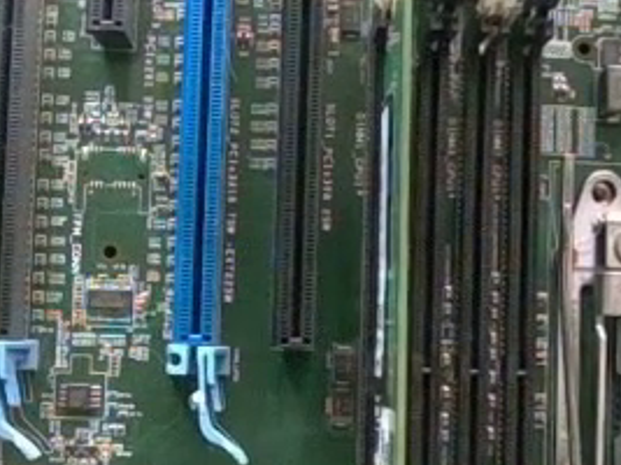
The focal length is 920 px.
So how far away from us is the ram seen at (382, 356) in this picture? Tell me briefly.
=> Approximately 17.9 centimetres.
How far off is the point at (582, 149) from the ram seen at (382, 356)? Tell me briefly.
=> I get 6.8 centimetres.
How far is the point at (140, 47) away from the point at (36, 124)? Tell me briefly.
=> They're about 2.8 centimetres apart.
What is the distance between the camera and the point at (36, 124)? Tell me briefly.
=> Approximately 19.8 centimetres.
If I'm looking through this camera, how far away is the point at (582, 149)? Tell me briefly.
=> Approximately 20.4 centimetres.
